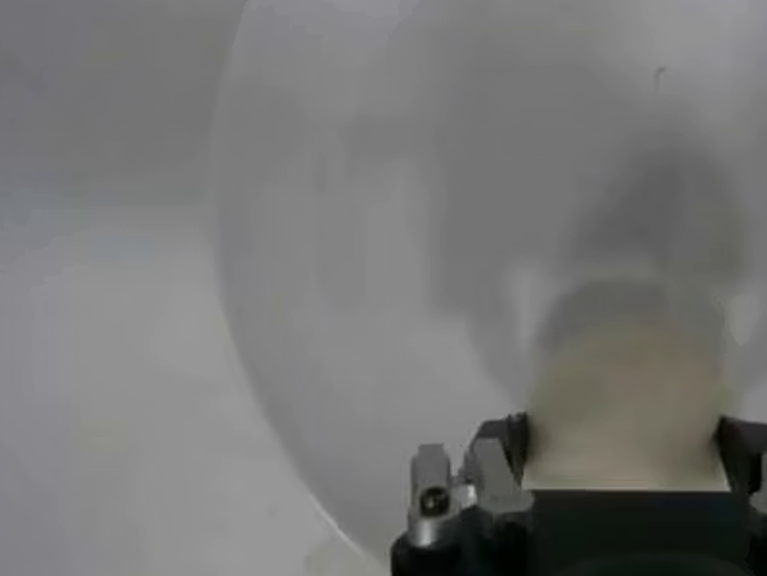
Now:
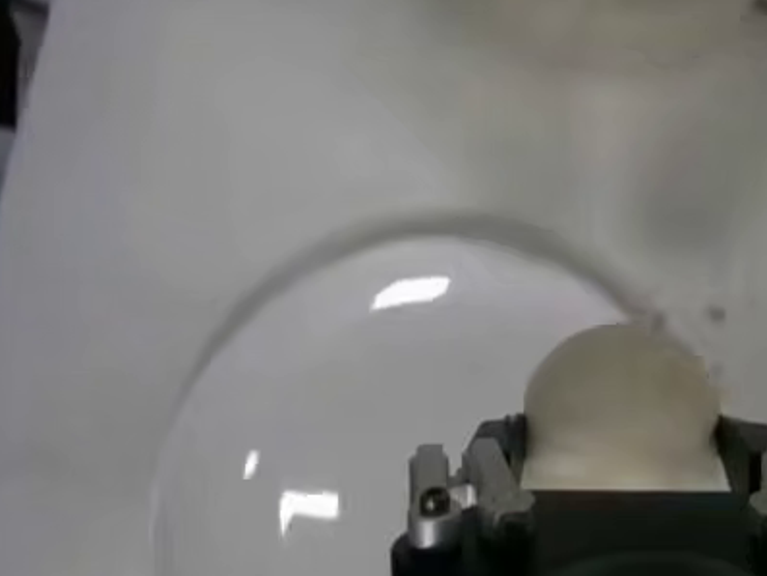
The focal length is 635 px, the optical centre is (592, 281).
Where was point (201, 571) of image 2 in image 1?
[288, 348]
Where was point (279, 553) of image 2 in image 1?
[398, 334]
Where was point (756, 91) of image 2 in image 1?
out of view
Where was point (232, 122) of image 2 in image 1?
out of view
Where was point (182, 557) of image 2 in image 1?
[259, 326]
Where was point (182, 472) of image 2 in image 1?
[253, 196]
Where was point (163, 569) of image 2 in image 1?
[234, 341]
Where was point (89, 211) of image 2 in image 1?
out of view
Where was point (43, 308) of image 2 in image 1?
out of view
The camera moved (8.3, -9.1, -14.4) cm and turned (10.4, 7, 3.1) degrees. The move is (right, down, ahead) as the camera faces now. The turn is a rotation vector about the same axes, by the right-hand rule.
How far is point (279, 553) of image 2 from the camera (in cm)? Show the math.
In image 1: (398, 334)
Lens distortion: small
Without the rotation = (398, 334) rotated by (-10.4, -7, -3.1) degrees = (307, 472)
Parallax in y = 472 - 553 = -81 px
Pixels from centre = 472 - 281 = 191 px
Depth = (focal length · move down - pixels from centre · move ahead) / parallax = (635 · (-9.1) - 191 · (-14.4)) / (-81) = (-5778.5 - (-2750.4)) / (-81) = -3028.1 / (-81) = 37.4 cm
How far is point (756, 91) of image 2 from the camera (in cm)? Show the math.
In image 1: out of view, so can't triangulate
Depth ≈ 45.6 cm
